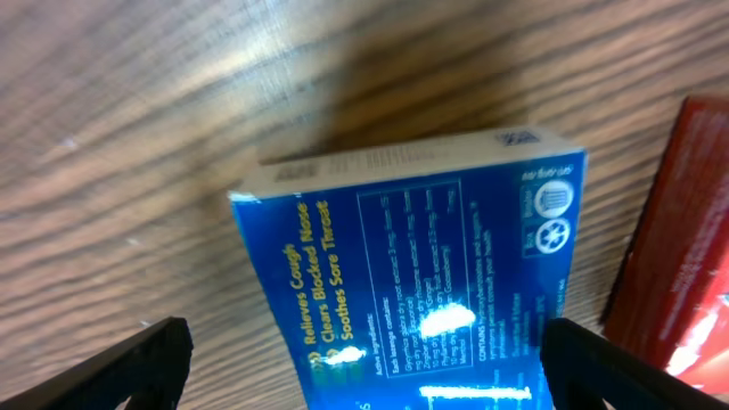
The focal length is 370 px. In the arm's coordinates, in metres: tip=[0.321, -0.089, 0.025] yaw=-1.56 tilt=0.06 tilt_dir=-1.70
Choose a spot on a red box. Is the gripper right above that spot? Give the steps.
Red box: at (666, 324)
Spot straight below the gripper: (359, 331)
Offset right in the image ~ 0.095 m
Offset up in the image ~ -0.009 m
Image right, in the arm's axes = (cos(yaw), sin(yaw)) = (cos(-1.56), sin(-1.56)) = (0.011, -1.000)
Image up, in the arm's axes = (-sin(yaw), cos(yaw)) = (1.000, 0.011)
Move = offset right * image right + offset up * image up = 0.095 * (0.011, -1.000) + (-0.009) * (1.000, 0.011) = (-0.008, -0.095) m
Target = tip + move = (0.321, -0.089) + (-0.008, -0.095) = (0.313, -0.184) m
Distance to move = sqrt((-0.008)**2 + (-0.095)**2) = 0.095 m
Lined up (within 0.02 m)? 0.095 >= 0.02, so no
